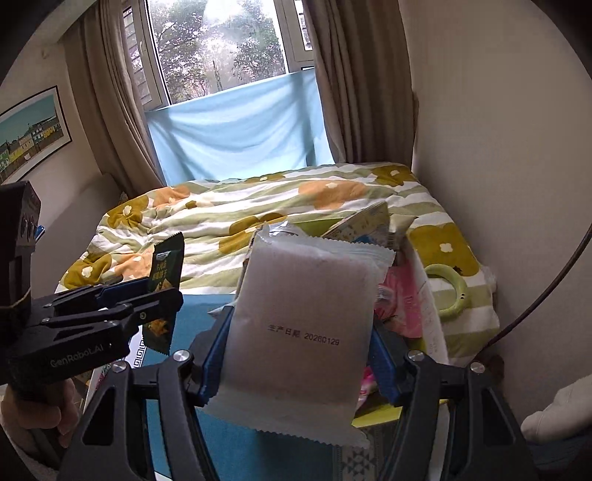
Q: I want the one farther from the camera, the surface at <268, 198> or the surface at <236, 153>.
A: the surface at <236, 153>
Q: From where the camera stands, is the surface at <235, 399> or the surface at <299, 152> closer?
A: the surface at <235, 399>
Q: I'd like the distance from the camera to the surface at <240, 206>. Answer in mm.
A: about 1012 mm
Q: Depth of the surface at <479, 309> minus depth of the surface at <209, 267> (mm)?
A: about -310 mm
